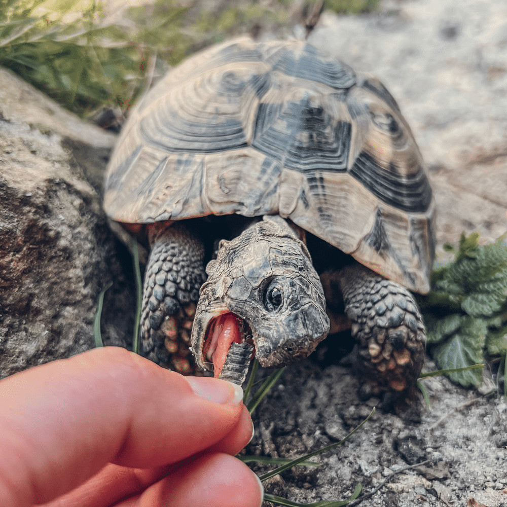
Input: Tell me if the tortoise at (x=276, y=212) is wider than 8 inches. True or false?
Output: False
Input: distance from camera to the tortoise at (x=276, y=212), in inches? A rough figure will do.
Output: 7 inches
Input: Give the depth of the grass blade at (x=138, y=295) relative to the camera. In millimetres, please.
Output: 202 millimetres
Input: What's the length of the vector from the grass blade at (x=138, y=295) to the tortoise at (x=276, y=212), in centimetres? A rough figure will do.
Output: 6 centimetres
